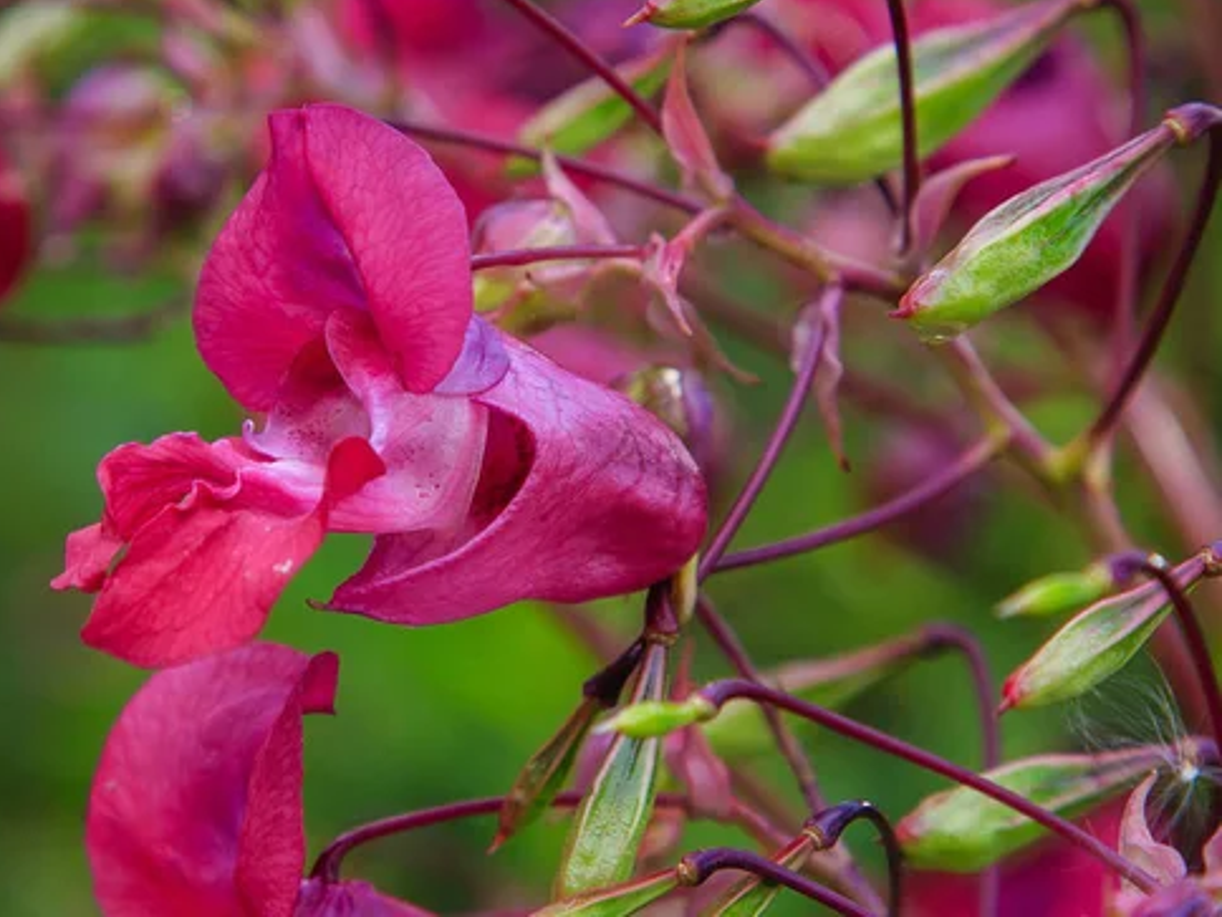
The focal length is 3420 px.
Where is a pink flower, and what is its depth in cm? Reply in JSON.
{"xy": [374, 425], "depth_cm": 18.9}
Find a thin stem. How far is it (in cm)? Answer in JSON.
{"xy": [932, 766], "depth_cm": 18.9}
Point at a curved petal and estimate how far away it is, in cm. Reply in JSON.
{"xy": [546, 506], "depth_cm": 18.6}
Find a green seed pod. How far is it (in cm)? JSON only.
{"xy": [940, 92], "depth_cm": 22.8}
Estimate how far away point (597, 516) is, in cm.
18.8
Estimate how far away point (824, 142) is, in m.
0.22
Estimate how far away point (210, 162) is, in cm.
28.8
